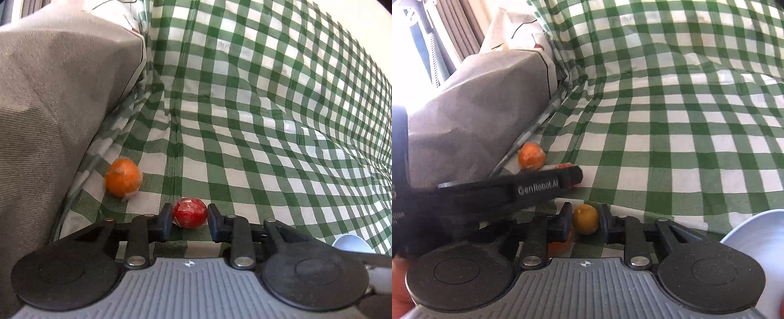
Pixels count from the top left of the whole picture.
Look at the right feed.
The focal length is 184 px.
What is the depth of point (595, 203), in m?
0.181
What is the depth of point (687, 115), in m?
0.240
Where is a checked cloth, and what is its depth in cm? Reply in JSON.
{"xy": [673, 110], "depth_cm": 25.5}
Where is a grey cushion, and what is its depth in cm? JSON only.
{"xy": [478, 117], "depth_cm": 20.8}
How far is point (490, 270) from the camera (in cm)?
4.8
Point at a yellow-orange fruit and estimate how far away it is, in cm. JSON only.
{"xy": [585, 219], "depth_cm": 15.0}
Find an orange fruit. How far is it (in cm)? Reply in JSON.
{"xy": [530, 155], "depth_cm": 23.6}
